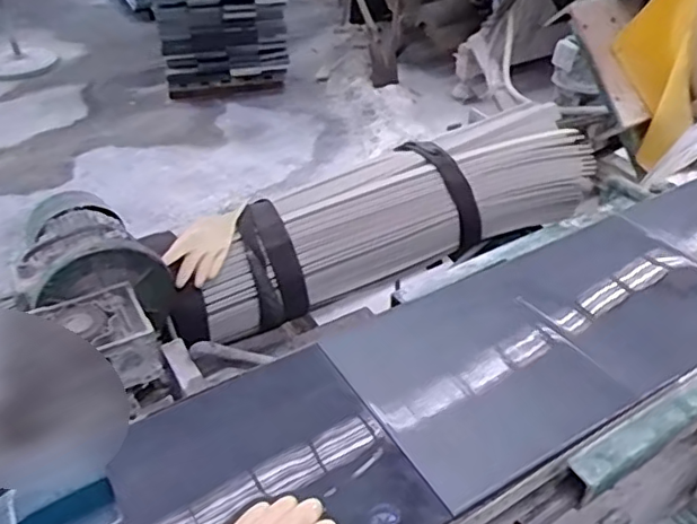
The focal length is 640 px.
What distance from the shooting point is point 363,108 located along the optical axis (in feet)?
8.159

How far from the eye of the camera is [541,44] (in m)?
2.705

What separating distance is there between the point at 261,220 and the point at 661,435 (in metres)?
0.705

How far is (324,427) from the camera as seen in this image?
0.798 metres

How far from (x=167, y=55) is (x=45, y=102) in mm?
429

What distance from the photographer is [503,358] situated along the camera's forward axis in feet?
3.034

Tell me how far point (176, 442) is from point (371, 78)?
2.086 metres

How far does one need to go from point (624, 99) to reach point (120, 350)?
43.81 inches

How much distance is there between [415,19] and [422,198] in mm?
1778

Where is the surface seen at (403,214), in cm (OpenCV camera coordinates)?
(9.8, -8.6, 115.9)

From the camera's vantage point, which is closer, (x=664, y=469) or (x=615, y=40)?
(x=664, y=469)

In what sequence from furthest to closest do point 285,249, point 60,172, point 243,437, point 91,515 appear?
point 60,172, point 285,249, point 243,437, point 91,515

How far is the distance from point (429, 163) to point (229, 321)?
47.6 cm

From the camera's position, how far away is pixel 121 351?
781mm

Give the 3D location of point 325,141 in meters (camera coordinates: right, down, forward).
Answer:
(-0.086, -0.445, 2.390)

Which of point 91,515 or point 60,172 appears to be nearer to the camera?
point 91,515

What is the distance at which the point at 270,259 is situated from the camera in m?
1.096

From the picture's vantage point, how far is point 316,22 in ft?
9.187

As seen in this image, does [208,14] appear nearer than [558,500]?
No

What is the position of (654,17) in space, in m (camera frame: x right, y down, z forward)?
(0.619, -0.494, 1.303)

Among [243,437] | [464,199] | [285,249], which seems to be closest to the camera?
[243,437]

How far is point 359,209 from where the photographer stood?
1168 mm

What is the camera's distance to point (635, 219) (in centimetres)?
116.4
